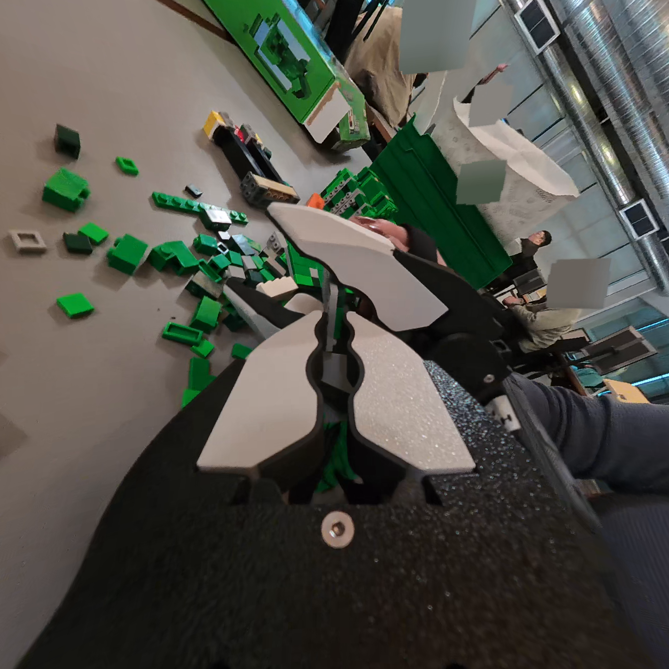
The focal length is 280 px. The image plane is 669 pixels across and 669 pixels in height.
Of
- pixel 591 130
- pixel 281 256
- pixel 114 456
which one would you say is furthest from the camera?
pixel 591 130

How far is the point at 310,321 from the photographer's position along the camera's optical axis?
117 millimetres

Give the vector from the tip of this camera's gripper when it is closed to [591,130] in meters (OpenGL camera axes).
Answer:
(4.089, 3.238, -4.316)

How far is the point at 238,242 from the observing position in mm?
185

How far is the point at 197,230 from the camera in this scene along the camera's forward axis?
175mm

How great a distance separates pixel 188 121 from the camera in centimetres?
22.3

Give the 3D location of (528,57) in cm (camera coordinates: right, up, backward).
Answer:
(320.7, 457.1, -463.5)

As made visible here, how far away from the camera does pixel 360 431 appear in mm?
72

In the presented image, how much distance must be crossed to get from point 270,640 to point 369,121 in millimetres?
1911

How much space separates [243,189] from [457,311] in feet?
0.616

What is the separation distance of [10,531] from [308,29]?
0.606 m

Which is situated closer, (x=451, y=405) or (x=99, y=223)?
(x=451, y=405)

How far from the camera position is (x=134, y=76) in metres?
0.201

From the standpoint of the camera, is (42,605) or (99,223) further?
(99,223)

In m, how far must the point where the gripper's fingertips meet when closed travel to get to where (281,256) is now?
0.098

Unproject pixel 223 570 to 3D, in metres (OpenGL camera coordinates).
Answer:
(-0.018, -0.038, -0.045)

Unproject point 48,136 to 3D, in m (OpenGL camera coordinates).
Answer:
(-0.137, 0.095, -0.134)

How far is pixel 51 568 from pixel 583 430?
1.357ft

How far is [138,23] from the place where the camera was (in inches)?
9.39

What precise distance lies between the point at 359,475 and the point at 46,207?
16.5cm

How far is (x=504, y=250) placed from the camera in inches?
18.15

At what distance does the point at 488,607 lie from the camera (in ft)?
0.135

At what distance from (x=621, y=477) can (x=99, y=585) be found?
0.438 m

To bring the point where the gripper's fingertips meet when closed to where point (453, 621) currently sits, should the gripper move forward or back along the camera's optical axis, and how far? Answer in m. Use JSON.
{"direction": "back", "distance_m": 0.104}

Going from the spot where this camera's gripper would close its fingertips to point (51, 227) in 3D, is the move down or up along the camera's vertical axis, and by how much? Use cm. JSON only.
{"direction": "up", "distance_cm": 3.5}

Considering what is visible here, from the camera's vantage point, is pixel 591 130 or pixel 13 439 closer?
pixel 13 439

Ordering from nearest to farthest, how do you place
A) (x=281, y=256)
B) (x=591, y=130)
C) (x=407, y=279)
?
(x=407, y=279)
(x=281, y=256)
(x=591, y=130)
